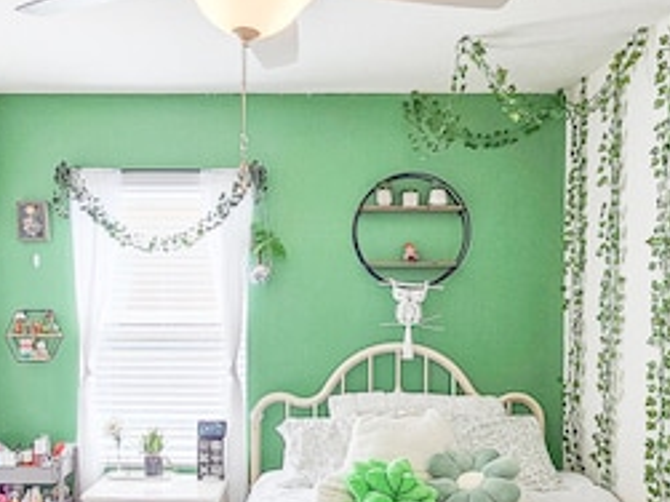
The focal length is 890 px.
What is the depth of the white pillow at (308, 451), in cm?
390.8
